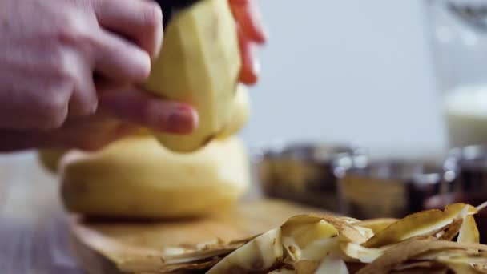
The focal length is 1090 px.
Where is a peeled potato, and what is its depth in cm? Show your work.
Location: (154, 179)
Edge pixels: (63, 183), (247, 174)
Apparent size = √((247 − 63)² + (183 − 174)²) = 184 px
Physical size ≈ 11.6 cm
Distance = focal length × physical size / apparent size = 1090 × 11.6 / 184 = 68.7 cm
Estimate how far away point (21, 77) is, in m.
0.45
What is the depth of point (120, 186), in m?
0.68
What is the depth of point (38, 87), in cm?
44.9
